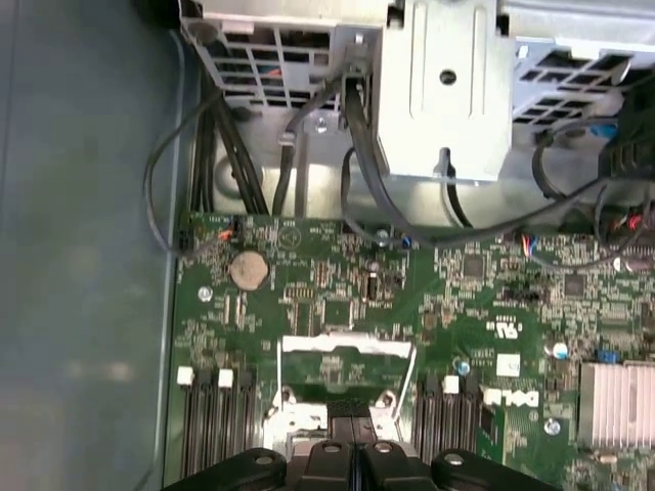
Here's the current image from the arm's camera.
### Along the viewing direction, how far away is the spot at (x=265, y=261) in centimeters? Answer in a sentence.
The distance from the camera to the spot at (x=265, y=261) comes out to 21.7 centimetres.

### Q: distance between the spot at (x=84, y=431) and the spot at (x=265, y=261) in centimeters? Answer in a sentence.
Measured in 3D, the distance from the spot at (x=84, y=431) to the spot at (x=265, y=261) is 10.9 centimetres.

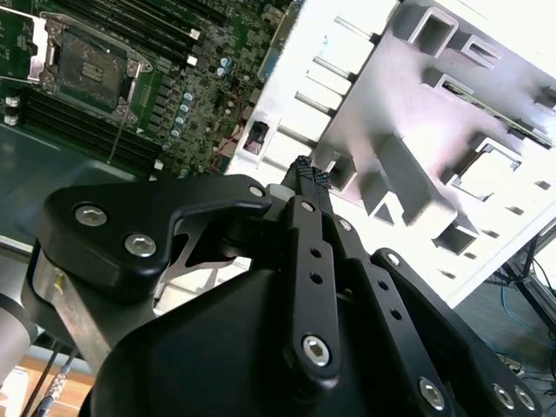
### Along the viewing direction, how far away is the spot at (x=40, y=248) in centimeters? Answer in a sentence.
The distance from the camera to the spot at (x=40, y=248) comes out to 7.7 centimetres.

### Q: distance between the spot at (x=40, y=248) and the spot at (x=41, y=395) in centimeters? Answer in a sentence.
Measured in 3D, the distance from the spot at (x=40, y=248) to the spot at (x=41, y=395) is 57.7 centimetres.

